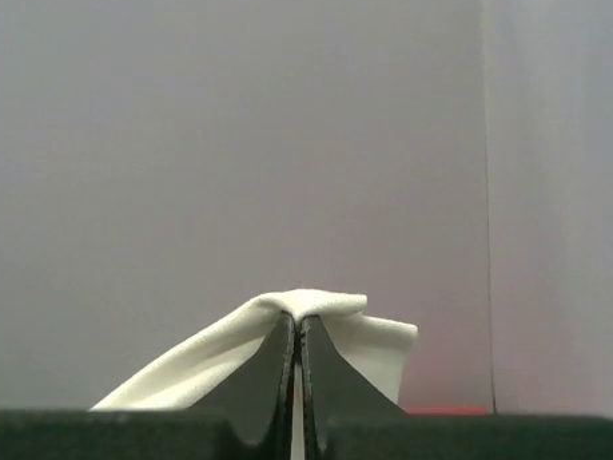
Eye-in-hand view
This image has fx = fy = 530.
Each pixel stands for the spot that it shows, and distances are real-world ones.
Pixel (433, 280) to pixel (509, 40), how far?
around 36.5 cm
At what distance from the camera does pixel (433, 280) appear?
around 82.4 cm
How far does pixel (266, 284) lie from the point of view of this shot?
around 82.2 cm
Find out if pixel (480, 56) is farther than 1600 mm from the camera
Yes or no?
no
